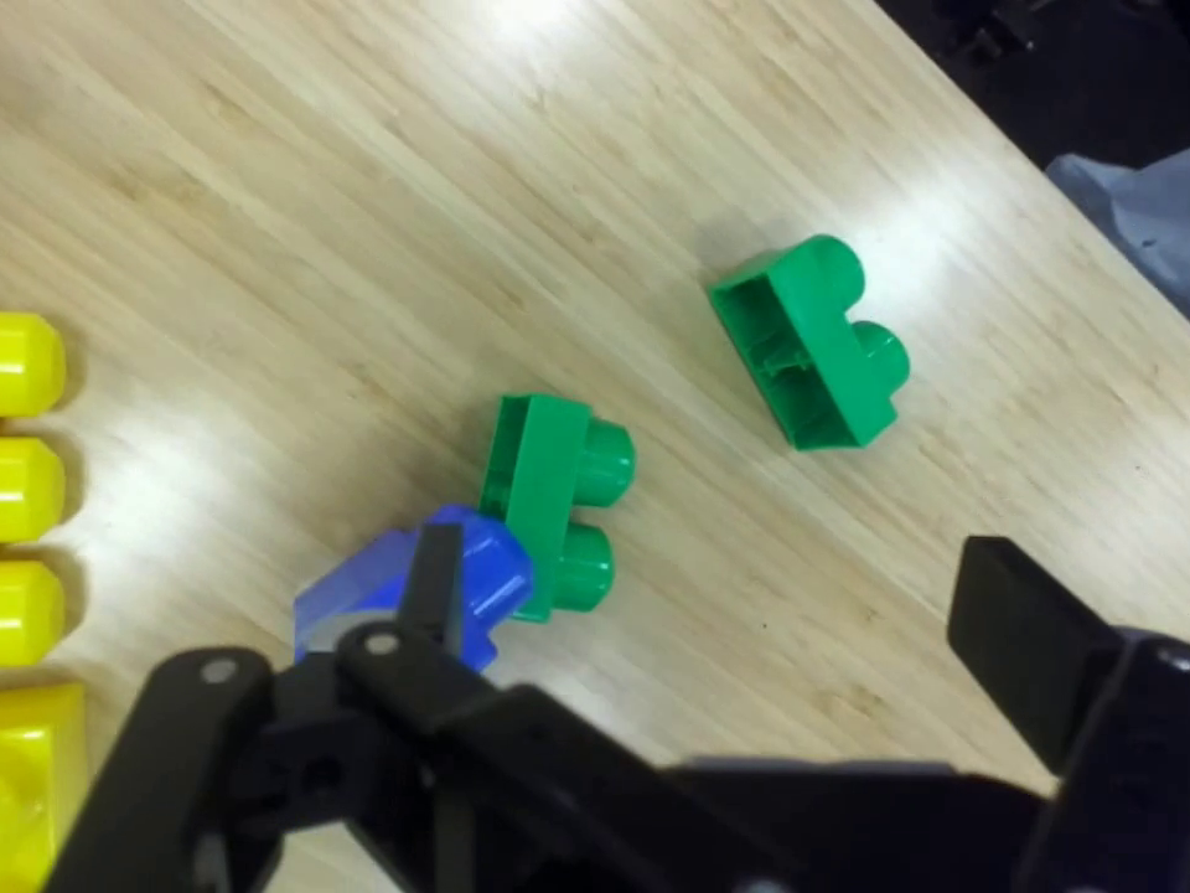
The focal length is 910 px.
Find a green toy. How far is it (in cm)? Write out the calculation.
Position in the image: (543, 495)
Edges: (529, 620), (574, 400)
Span in the image = √((574 − 529)² + (620 − 400)²) = 225 px
Real span ≈ 6.0 cm
Depth = focal length × real span ÷ span in the image = 910 × 6.0 ÷ 225 = 24.3 cm
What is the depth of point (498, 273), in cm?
27.2
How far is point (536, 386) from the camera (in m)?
0.28
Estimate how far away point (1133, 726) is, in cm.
9.5
